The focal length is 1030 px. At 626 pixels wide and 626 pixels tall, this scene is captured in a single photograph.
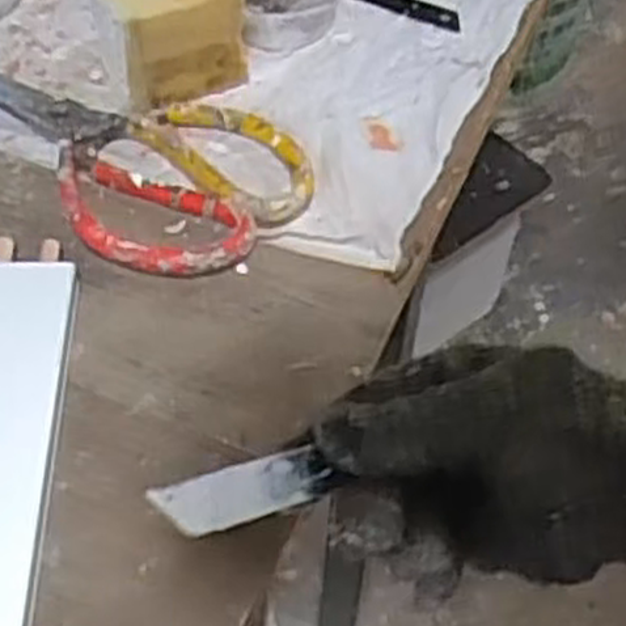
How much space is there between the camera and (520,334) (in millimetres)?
1498

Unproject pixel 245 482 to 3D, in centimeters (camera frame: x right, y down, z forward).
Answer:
(-2.2, 5.5, 33.4)

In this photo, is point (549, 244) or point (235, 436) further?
point (549, 244)

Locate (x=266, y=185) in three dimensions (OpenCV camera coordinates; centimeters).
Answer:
(-2.3, -6.2, 50.7)

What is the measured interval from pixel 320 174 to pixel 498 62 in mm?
131

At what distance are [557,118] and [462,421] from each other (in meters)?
1.464

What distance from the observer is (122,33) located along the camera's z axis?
48.1 cm

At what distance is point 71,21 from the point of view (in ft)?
1.849

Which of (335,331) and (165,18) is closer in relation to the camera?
(335,331)

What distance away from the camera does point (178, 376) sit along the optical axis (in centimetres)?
42.4

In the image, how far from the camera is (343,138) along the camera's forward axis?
516 millimetres

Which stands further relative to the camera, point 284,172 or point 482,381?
point 284,172

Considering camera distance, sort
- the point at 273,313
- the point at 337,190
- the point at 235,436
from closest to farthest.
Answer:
the point at 235,436
the point at 273,313
the point at 337,190

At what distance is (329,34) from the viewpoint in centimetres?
56.0

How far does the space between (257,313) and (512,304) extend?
3.655 ft

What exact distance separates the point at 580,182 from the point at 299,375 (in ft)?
4.251

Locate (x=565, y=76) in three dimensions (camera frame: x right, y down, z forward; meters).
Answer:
(0.415, -0.389, 1.749)

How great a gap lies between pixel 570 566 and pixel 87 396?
0.197 metres

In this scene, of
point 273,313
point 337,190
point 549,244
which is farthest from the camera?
point 549,244

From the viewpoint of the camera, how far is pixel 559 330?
1503 millimetres

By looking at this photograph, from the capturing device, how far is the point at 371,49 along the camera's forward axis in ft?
1.832

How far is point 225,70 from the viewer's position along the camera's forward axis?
524mm

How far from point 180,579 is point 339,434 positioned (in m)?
0.087
